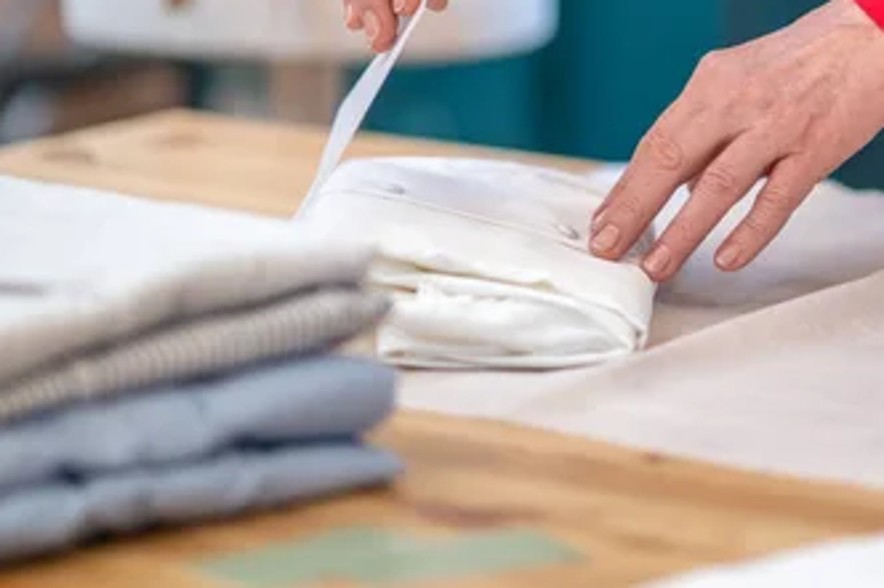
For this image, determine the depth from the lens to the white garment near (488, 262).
about 5.6 feet
